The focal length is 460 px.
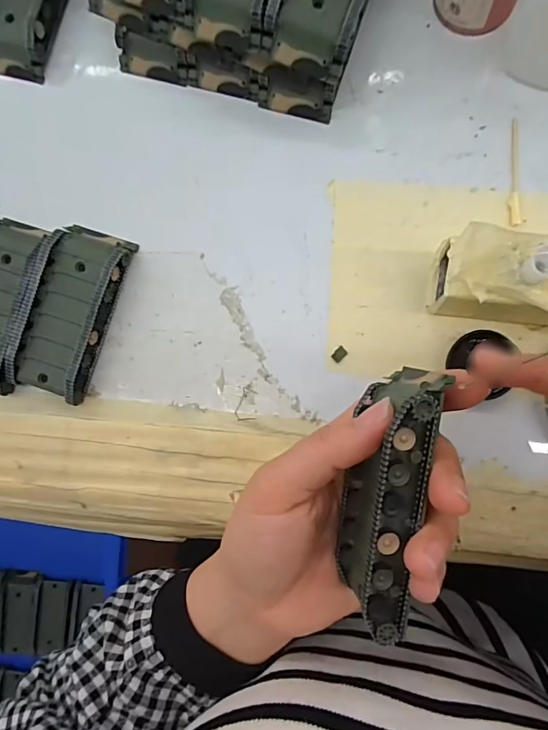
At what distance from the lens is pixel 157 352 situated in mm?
270

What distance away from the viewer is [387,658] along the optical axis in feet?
0.715

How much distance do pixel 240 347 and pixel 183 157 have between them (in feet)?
0.395

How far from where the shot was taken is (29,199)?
29.9 centimetres

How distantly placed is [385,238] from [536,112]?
0.343 feet

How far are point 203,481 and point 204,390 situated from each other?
0.168ft

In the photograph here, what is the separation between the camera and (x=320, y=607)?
194mm

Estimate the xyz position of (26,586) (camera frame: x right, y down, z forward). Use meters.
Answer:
(-0.301, 0.270, 0.540)

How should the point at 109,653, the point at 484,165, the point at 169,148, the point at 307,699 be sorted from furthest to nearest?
the point at 169,148 → the point at 484,165 → the point at 109,653 → the point at 307,699

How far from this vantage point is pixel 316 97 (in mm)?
273

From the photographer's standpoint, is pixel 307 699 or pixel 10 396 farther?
pixel 10 396

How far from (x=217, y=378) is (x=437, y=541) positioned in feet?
0.500

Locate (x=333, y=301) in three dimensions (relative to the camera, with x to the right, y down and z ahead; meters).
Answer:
(0.033, -0.034, 0.263)

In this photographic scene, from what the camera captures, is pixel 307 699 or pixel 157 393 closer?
pixel 307 699

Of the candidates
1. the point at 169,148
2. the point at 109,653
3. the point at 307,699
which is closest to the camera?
the point at 307,699

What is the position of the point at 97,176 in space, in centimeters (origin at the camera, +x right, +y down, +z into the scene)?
(-10.8, -11.3, 30.0)

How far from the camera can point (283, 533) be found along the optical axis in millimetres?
177

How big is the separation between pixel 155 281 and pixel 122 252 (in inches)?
0.90

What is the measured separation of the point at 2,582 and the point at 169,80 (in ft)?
1.861

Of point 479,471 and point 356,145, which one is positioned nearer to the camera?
point 479,471

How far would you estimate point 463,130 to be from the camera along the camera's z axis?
0.270 meters

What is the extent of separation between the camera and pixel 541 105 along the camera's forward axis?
0.869ft

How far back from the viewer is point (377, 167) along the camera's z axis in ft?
0.892
